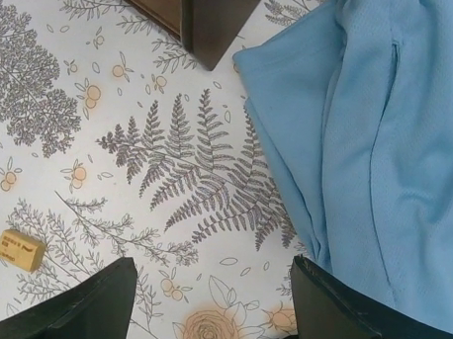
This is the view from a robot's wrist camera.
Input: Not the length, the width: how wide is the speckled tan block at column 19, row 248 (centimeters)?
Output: 2.3 cm
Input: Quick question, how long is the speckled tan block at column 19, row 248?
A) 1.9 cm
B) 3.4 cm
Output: B)
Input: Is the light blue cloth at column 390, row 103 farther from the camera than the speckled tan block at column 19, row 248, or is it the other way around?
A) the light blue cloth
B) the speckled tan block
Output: B)
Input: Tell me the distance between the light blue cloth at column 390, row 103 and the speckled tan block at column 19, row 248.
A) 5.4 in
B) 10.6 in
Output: B)
